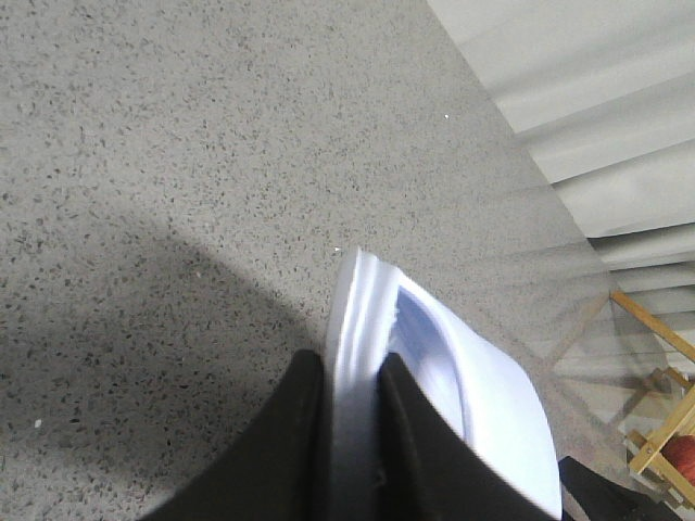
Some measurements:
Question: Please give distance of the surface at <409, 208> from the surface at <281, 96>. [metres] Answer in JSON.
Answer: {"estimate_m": 0.151}

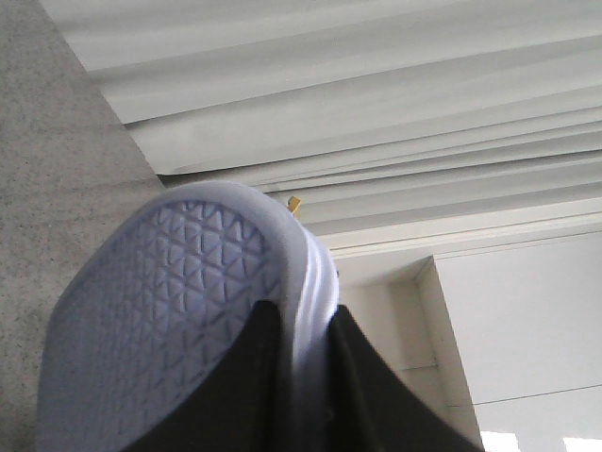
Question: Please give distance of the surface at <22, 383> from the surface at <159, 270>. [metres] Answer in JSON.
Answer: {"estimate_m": 0.351}

